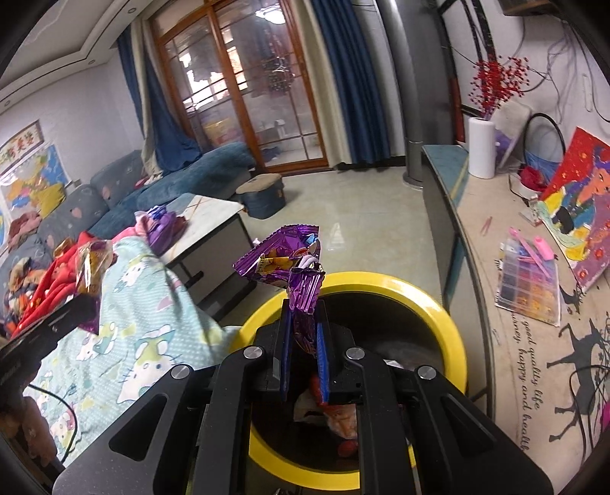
[request] Point to a long cabinet. If it isn't there, say 'None'.
[reply] (495,236)
[request] Could you work out the distance between the low table near (214,217) and the spot at pixel (408,120), in centimeters? Leave out the unit. If it isn't there, say 'None'.
[reply] 132.6
[request] So how far away from us is the purple wrapper near (289,259) in this picture, in centimeters? Leave out the unit. If it isn't there, say 'None'.
[reply] 12.9
[request] The spot at pixel (475,309) and the spot at pixel (280,225): which of them is farther from the lens?
[reply] spot at pixel (280,225)
[request] Does the spot at pixel (463,376) or the spot at pixel (179,268) sit farther from the camera?
[reply] spot at pixel (179,268)
